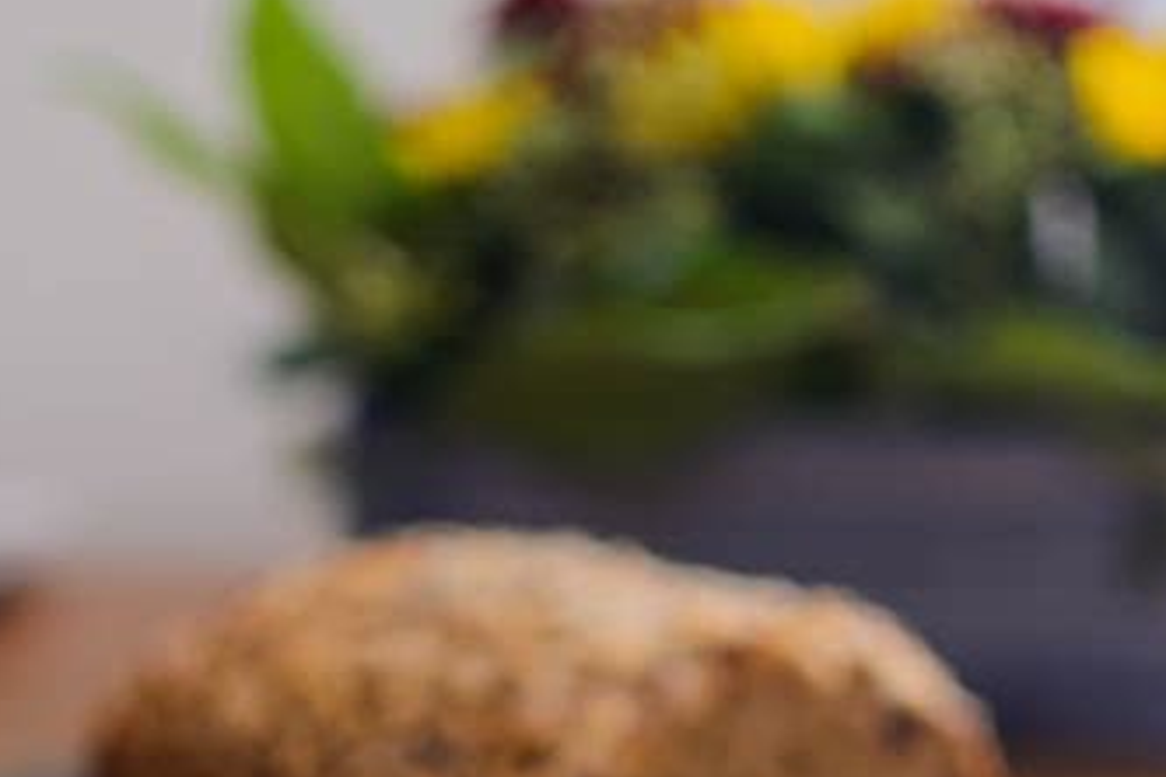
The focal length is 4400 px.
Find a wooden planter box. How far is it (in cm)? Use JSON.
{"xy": [957, 554], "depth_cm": 126.6}
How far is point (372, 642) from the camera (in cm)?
109.7
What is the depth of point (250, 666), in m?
1.114
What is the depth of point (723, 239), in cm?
126.2
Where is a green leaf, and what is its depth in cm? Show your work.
Location: (656, 362)
Edges: (446, 418), (866, 302)
Span in the image = √((866 - 446)² + (418 - 302)²) = 436 px
Real span ≈ 12.3 cm
Depth = focal length · real span / span in the image = 4400 · 12.3 / 436 = 124.1 cm
